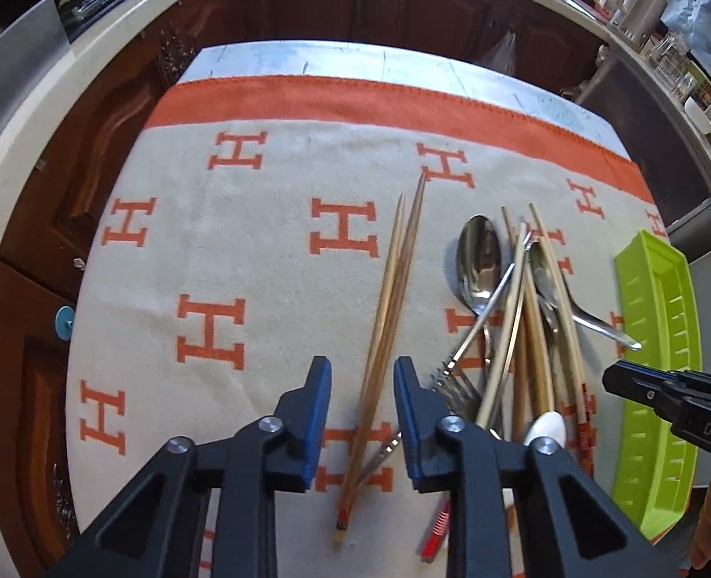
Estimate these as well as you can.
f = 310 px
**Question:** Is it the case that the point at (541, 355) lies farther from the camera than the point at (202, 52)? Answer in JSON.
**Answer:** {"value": false}

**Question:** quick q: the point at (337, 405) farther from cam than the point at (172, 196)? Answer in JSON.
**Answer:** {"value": false}

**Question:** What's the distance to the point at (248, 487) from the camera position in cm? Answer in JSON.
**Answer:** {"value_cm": 5.7}

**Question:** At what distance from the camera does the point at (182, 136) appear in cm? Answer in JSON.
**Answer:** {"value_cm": 22.5}

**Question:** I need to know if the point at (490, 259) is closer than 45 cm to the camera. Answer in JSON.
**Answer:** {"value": true}

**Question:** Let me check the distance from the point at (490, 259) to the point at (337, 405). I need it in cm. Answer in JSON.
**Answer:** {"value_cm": 13.5}

